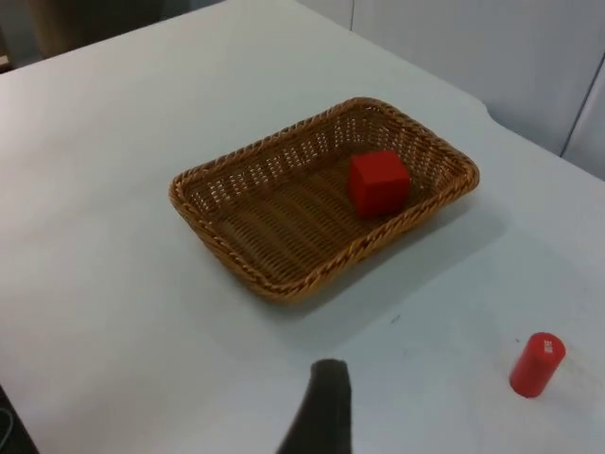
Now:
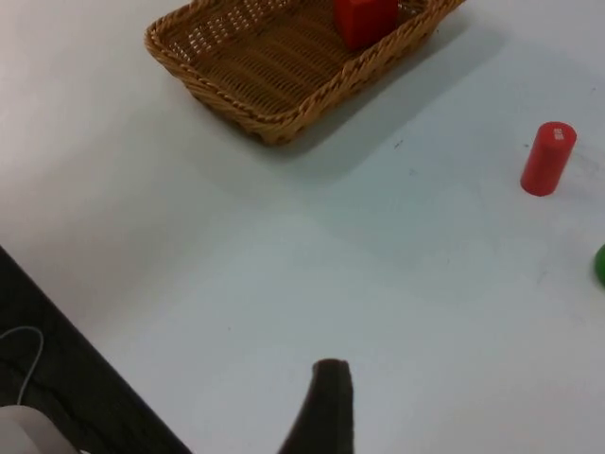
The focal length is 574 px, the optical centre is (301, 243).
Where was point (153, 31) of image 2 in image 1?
[178, 183]
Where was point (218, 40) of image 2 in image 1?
[238, 192]
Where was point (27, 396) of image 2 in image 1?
out of view
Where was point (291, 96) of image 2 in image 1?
[299, 256]
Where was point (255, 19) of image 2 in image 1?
[275, 175]
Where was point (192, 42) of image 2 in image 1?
[213, 192]
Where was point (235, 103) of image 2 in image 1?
[245, 267]
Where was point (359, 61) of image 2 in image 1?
[366, 240]
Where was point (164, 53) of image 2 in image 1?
[186, 207]
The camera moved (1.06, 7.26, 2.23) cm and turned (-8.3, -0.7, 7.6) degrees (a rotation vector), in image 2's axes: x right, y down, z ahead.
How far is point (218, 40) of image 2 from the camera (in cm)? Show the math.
In image 1: (238, 192)
Lens distortion: small
Without the rotation = (238, 192) rotated by (8.3, 0.7, -7.6) degrees = (232, 115)
Shift in y = 115 − 40 = 75 px
Pixels from centre = 115 − 243 = -128 px
Depth = (focal length × move down − pixels from centre × move ahead) / shift = (574 × 7.26 − (-128) × 2.23) / 75 = (4167.24 − (-285.44)) / 75 = 4452.68 / 75 = 59.4 cm
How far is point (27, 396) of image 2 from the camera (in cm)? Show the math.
In image 1: out of view, so can't triangulate
Depth ≈ 131.7 cm
